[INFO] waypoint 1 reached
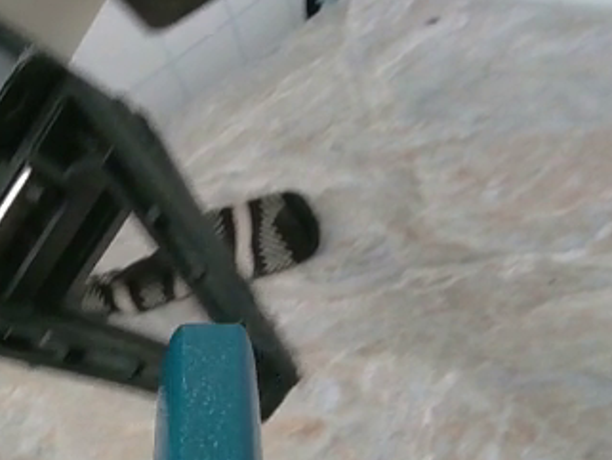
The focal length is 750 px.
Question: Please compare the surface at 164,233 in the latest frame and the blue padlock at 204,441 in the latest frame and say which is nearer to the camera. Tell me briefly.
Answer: It looks like the blue padlock at 204,441 in the latest frame is nearer.

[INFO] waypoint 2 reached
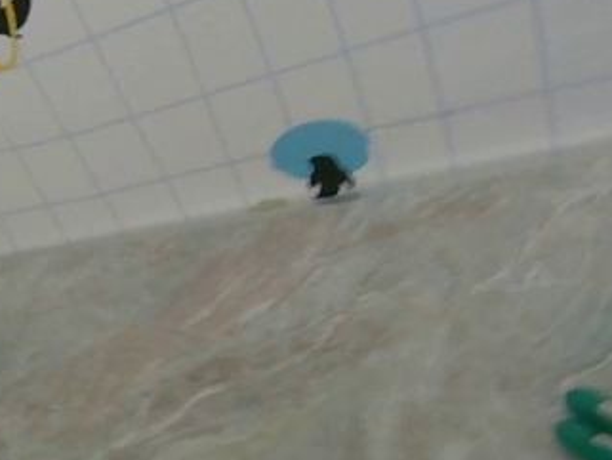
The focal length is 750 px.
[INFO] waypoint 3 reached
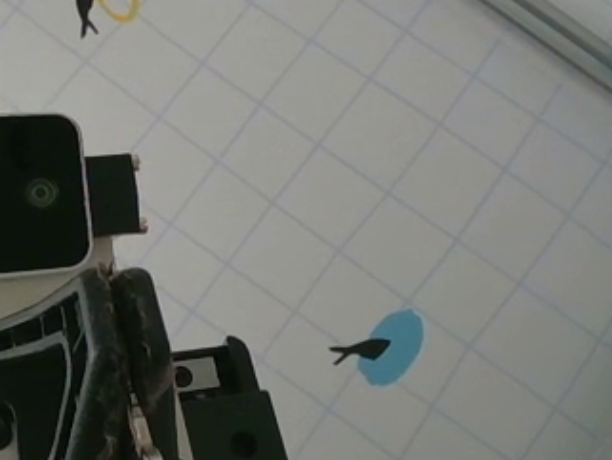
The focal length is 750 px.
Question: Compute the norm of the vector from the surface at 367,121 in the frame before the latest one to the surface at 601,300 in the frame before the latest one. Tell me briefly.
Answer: Somewhere around 25.4 centimeters.

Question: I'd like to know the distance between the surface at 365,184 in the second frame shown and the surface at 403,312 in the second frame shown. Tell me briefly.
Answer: Best guess: 19.5 centimeters.

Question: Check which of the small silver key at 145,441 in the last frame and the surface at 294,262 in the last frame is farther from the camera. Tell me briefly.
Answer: The surface at 294,262 in the last frame is the more distant one.

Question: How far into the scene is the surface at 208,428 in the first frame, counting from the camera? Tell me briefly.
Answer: The camera is 8.6 centimeters from the surface at 208,428 in the first frame.

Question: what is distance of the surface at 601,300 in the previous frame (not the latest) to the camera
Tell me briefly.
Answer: 46.6 centimeters or so.

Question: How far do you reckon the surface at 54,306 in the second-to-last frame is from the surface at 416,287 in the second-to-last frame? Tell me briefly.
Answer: Roughly 34.3 centimeters in a straight line.

